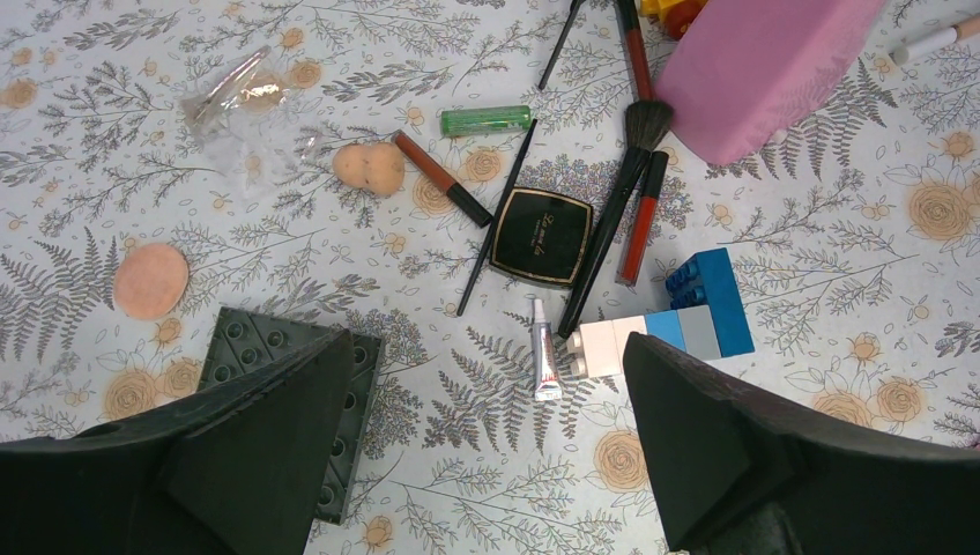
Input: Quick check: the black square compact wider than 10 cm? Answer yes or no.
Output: No
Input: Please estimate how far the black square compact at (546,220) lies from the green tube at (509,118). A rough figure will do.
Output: 9 cm
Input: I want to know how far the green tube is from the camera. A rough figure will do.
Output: 38 cm
